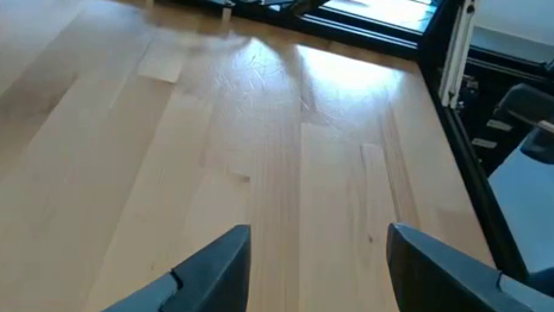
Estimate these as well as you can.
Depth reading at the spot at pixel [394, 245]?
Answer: 3.9 inches.
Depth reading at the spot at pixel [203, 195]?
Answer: 13.0 inches.
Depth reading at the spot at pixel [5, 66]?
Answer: 15.0 inches.
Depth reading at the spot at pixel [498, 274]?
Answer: 2.9 inches.
